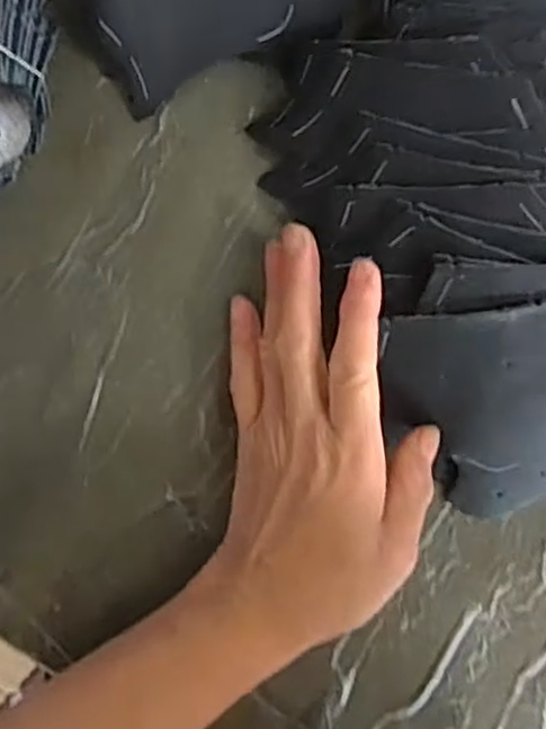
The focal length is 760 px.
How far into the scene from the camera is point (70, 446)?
0.368 metres

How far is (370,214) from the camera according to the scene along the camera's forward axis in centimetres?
31.8

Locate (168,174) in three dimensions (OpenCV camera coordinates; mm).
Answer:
(-50, -93, 349)

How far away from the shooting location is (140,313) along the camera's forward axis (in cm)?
36.0

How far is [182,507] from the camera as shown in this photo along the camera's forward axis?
1.230 ft

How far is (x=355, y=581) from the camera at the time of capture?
12.79 inches

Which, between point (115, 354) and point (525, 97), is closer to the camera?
point (525, 97)

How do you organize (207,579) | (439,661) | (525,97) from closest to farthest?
(525,97), (207,579), (439,661)

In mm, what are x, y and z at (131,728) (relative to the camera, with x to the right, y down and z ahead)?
(-57, 136, 324)

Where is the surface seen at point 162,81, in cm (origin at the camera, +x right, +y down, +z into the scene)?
(-5.2, -13.4, 33.5)

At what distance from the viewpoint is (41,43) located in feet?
1.058

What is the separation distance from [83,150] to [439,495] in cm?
23.3

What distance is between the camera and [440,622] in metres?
0.383

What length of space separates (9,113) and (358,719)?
310 mm

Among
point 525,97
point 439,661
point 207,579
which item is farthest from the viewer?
point 439,661

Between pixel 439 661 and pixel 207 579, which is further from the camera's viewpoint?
pixel 439 661

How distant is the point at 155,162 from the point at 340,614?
0.209 metres

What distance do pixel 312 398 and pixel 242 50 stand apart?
15.9cm

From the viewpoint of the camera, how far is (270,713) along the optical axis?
384mm

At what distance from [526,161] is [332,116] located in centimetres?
8.1

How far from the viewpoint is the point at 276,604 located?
0.330 meters

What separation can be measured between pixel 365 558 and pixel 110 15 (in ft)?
0.833
